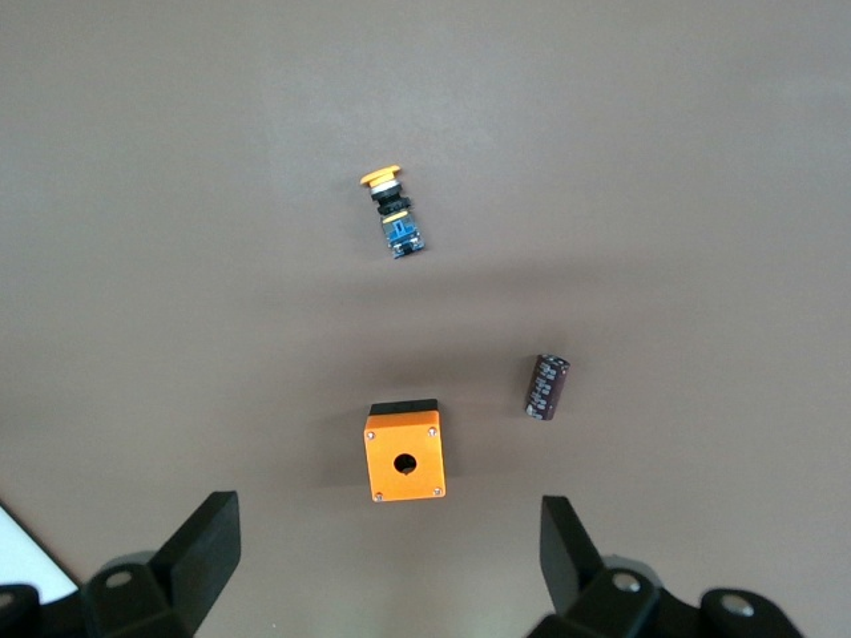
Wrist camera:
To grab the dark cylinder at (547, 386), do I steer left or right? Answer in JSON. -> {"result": "right"}
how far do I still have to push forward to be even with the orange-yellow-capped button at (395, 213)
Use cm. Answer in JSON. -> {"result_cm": 31.4}
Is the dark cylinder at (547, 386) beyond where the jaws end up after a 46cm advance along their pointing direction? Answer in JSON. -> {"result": false}
